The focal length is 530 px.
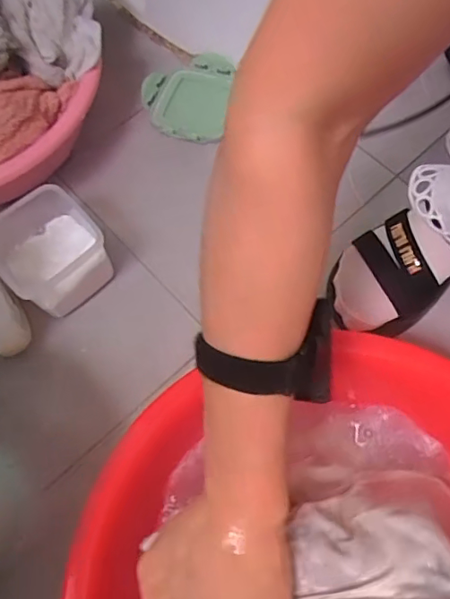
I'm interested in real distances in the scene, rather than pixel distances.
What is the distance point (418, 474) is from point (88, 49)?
1.752 ft

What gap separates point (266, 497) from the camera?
327 millimetres

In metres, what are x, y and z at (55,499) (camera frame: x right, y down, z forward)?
(-0.157, 0.185, 0.503)

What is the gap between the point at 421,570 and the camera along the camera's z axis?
0.330 meters

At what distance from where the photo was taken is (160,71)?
28.46 inches

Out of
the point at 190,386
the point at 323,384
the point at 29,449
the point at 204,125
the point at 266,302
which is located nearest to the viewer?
the point at 266,302

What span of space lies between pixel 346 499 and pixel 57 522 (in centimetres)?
26.6

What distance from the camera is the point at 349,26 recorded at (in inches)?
7.58

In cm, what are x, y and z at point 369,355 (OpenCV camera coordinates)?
(12.3, 4.8, 44.7)

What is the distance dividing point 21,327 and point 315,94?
1.413ft

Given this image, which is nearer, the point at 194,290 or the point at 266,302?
the point at 266,302

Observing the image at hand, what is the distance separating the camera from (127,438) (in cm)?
42.8

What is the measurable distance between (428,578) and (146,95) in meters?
0.606

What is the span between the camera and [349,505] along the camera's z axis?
1.311 feet

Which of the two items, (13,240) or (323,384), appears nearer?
(323,384)

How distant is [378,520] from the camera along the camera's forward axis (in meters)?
0.365

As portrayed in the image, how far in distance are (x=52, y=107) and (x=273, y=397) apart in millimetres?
429

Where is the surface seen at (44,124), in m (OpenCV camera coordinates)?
(-0.191, -0.185, 0.557)

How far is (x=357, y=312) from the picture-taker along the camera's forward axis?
1.747 ft

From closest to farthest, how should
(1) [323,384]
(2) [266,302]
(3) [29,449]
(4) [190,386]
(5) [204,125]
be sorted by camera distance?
(2) [266,302]
(1) [323,384]
(4) [190,386]
(3) [29,449]
(5) [204,125]

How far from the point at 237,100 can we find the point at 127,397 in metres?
0.377

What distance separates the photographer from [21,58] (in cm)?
55.7

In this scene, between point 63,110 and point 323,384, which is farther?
point 63,110
